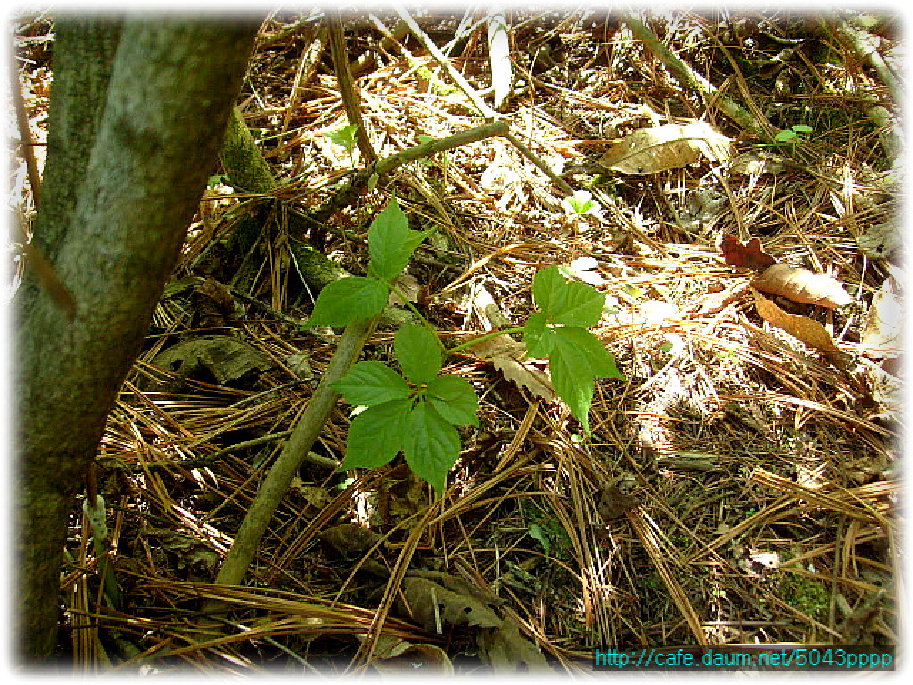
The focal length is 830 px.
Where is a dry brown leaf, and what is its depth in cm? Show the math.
Position in the image: (666, 149)
Endpoints: (599, 160), (729, 139)
Span in pixels = √((729 − 599)² + (160 − 139)²) = 132 px
Real span ≈ 8.4 cm
Distance = focal length × real span ÷ span in pixels = 830 × 8.4 ÷ 132 = 52.8 cm
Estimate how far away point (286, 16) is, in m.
0.622
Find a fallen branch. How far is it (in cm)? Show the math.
Position in the image: (698, 82)
Endpoints: (624, 19), (772, 139)
Span in pixels = √((772 − 624)² + (139 − 19)²) = 191 px
Real span ≈ 13.1 cm
Distance = focal length × real span ÷ span in pixels = 830 × 13.1 ÷ 191 = 56.9 cm
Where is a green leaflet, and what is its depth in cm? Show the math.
Position in the image: (430, 444)
Endpoints: (421, 403), (441, 493)
Span in pixels = √((441 − 421)² + (493 − 403)²) = 92 px
Real span ≈ 3.7 cm
Distance = focal length × real span ÷ span in pixels = 830 × 3.7 ÷ 92 = 33.4 cm
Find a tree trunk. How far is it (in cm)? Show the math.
Position in the image: (106, 250)
Endpoints: (20, 661), (163, 22)
Span in pixels = √((163 − 20)² + (661 − 22)²) = 655 px
Real span ≈ 22.6 cm
Distance = focal length × real span ÷ span in pixels = 830 × 22.6 ÷ 655 = 28.6 cm
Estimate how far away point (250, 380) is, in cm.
43.6
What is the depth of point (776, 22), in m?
0.594
